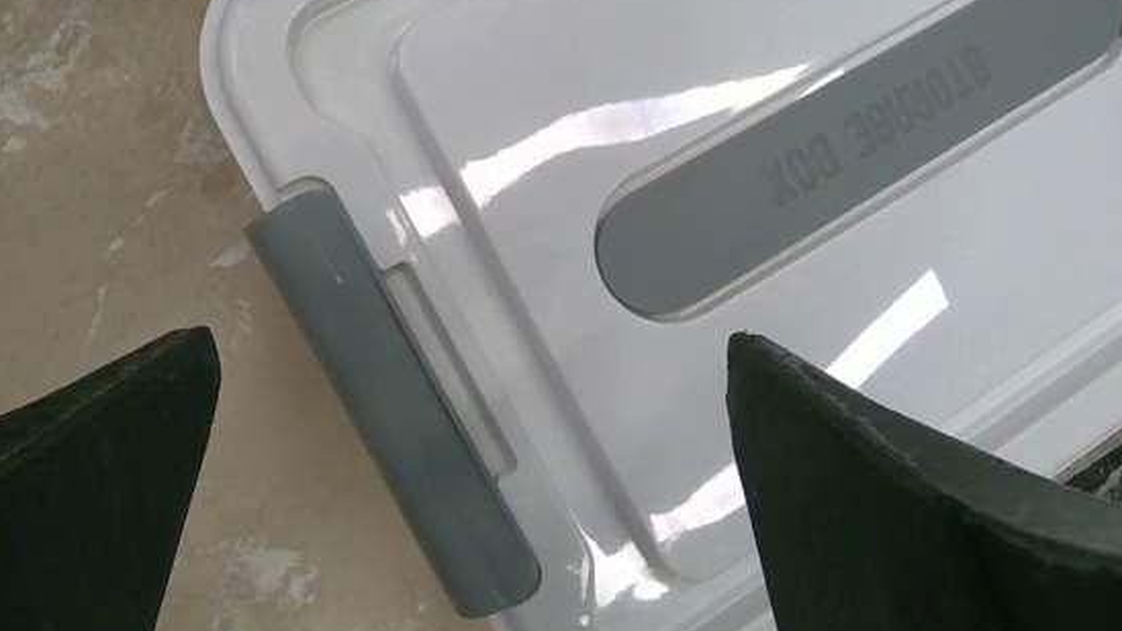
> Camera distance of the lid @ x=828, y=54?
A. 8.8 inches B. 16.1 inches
A
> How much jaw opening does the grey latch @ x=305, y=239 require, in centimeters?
2.0 centimeters.
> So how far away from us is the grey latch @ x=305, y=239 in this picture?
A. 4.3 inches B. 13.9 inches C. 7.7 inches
C
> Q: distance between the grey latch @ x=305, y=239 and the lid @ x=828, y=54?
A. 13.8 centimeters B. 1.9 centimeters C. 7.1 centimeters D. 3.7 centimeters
A
